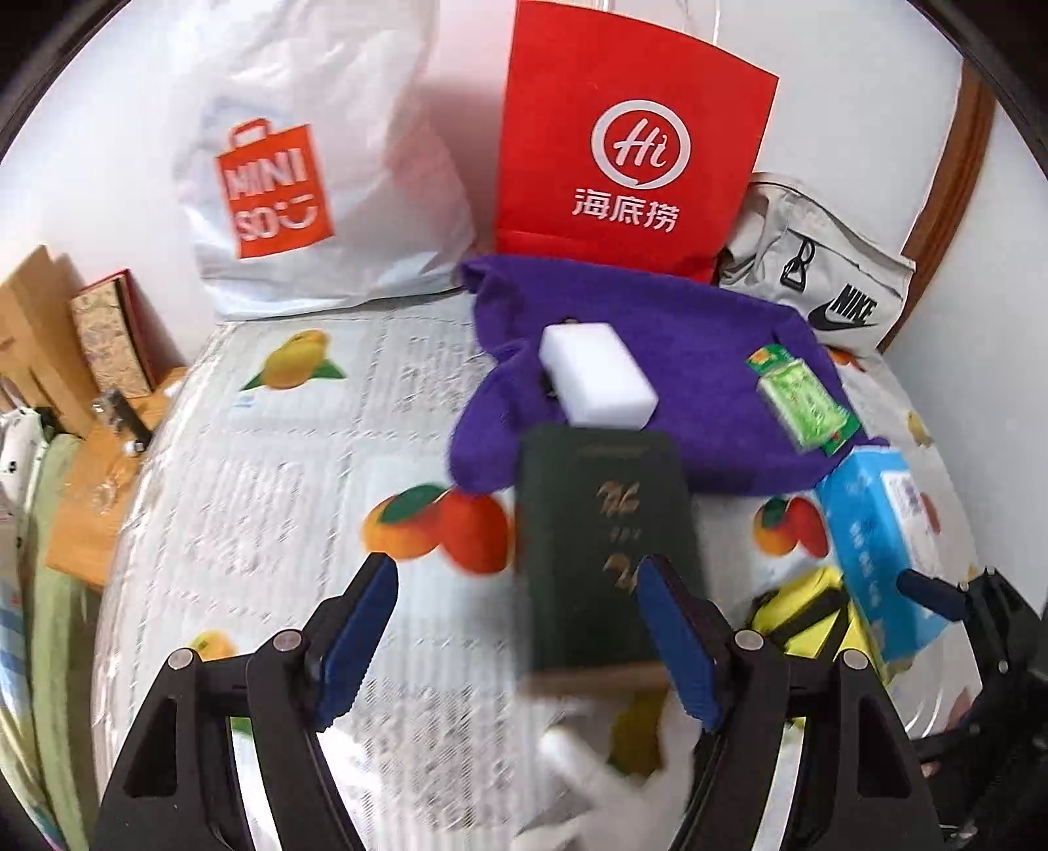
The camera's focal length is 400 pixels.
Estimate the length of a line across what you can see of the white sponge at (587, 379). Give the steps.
True span ≈ 5.6 cm
Edge pixels: (555, 394), (634, 359)
Span in pixels = √((634 − 555)² + (394 − 359)²) = 86 px
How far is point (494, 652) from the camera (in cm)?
18.1
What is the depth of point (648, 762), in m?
0.151
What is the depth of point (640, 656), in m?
0.130
